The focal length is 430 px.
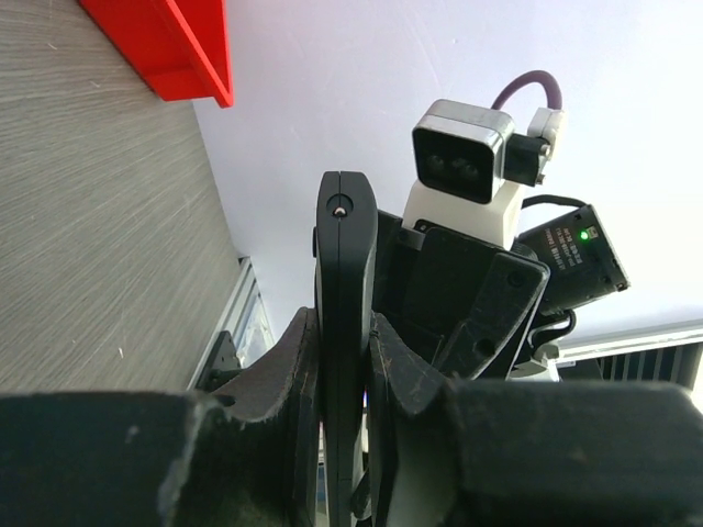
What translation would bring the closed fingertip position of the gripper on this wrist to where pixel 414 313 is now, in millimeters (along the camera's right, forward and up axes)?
(35, 71, -6)

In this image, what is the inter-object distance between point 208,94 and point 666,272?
2.741ft

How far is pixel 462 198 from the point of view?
0.720 ft

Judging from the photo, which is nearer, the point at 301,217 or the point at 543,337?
the point at 543,337

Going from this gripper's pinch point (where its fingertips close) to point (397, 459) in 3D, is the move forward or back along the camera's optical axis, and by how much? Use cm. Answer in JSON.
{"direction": "back", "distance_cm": 9.5}

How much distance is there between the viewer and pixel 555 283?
25.0 centimetres

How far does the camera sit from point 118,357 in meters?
0.333

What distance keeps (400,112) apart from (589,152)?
0.317 metres

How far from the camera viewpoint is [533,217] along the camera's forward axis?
74.0 cm

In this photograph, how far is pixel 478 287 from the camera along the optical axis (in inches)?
8.03

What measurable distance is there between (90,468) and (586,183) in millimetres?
815

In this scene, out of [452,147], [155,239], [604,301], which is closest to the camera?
[452,147]

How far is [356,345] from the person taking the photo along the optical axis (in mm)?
103

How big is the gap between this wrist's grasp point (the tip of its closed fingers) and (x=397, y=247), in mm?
84

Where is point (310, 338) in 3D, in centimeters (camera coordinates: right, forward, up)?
(-1.1, 11.0, -1.9)

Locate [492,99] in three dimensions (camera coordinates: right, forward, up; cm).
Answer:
(21.4, 65.6, 25.5)

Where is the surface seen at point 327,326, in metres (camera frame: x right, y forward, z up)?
(-0.006, 0.100, -0.014)

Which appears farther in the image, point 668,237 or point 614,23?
point 668,237

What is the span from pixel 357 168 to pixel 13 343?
0.538 metres

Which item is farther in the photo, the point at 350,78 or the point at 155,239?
the point at 350,78

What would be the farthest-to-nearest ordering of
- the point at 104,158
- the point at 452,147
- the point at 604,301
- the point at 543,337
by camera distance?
the point at 604,301 → the point at 104,158 → the point at 543,337 → the point at 452,147

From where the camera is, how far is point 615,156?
0.699m

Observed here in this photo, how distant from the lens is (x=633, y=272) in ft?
2.609

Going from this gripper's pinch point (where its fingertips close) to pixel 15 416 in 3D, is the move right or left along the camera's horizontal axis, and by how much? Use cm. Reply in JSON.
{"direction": "left", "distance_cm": 2.2}

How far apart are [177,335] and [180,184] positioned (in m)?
0.182

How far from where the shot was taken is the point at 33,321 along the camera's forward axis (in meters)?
0.255

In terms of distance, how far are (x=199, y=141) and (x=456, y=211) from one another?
0.476 metres
